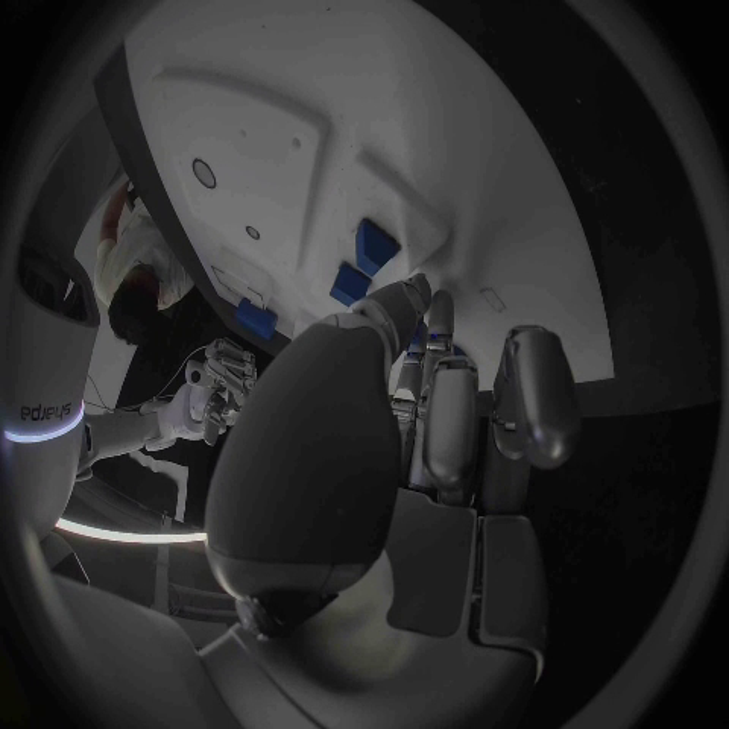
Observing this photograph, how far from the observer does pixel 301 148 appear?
0.221 feet

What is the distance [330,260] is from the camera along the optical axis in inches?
5.05

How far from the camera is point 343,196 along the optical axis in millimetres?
84

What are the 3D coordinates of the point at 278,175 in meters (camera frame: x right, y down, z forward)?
(-0.045, -0.078, 0.082)

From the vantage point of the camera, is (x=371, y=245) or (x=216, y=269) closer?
(x=371, y=245)

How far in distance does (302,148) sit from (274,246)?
0.08 metres

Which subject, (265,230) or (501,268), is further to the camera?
(265,230)

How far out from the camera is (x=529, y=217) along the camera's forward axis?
6.2 cm

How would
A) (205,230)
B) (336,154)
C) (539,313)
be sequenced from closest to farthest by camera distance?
(336,154) < (539,313) < (205,230)

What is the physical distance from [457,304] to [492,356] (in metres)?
0.06

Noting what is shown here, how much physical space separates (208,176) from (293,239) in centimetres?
7.2

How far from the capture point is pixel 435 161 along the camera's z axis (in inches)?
2.51

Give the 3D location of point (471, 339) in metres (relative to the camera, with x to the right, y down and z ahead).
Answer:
(0.083, -0.016, 0.150)

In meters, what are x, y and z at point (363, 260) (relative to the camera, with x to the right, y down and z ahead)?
(-0.002, -0.039, 0.091)

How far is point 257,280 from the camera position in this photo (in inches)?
7.39

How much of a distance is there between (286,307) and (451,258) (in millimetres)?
210

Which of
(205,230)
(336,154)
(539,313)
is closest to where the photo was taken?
(336,154)

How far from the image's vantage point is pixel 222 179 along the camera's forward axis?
0.09 m

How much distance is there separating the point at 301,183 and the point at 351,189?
2.7 centimetres

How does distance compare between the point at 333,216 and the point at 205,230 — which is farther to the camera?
the point at 205,230

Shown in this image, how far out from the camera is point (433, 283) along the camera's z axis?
12.2 centimetres

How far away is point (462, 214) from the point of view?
7.7cm

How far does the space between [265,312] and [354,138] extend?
0.25 m
